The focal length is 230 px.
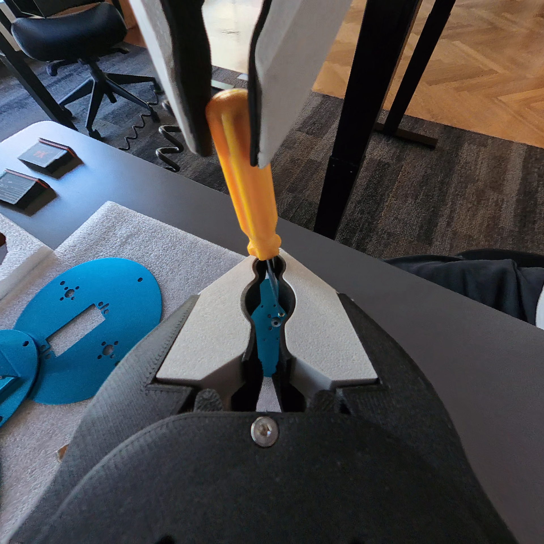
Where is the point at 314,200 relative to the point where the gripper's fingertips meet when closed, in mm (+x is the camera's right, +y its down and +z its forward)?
(220, -358, 1040)

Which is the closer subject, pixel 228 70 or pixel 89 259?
pixel 89 259

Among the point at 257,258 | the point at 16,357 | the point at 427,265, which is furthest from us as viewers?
the point at 427,265

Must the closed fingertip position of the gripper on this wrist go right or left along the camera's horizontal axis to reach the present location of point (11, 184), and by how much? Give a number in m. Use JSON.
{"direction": "left", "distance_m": 0.300}

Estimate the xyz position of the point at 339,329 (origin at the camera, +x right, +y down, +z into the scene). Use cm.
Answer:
(2.4, 2.0, 8.0)

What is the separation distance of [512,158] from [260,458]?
1.977 meters

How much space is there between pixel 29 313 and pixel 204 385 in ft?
0.753

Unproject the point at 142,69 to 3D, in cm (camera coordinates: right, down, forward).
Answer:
(-107.5, -168.1, 189.2)

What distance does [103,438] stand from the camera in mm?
52

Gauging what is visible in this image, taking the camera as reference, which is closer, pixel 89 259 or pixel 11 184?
pixel 89 259

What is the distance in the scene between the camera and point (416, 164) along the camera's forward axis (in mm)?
1300

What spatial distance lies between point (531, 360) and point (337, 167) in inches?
21.22

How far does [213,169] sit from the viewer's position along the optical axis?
1323 millimetres

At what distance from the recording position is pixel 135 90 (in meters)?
1.734

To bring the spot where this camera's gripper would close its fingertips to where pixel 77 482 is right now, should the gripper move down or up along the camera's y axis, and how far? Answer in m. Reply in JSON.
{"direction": "down", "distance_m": 0.057}

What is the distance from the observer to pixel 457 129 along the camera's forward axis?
1432mm

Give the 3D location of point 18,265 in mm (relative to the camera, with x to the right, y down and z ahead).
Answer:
(-232, -6, 209)

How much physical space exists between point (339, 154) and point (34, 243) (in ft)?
1.907

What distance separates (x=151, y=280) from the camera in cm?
20.6

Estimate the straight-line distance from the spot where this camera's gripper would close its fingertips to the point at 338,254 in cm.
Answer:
9.1

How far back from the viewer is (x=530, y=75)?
1.692 metres

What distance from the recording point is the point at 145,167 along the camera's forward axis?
0.942 ft

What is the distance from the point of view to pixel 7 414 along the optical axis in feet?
0.516

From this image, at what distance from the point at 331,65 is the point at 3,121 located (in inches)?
97.01

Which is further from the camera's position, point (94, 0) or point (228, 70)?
point (228, 70)

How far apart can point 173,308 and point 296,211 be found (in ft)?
3.437

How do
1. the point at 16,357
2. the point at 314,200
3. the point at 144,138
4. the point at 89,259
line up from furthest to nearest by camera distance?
the point at 144,138
the point at 314,200
the point at 89,259
the point at 16,357
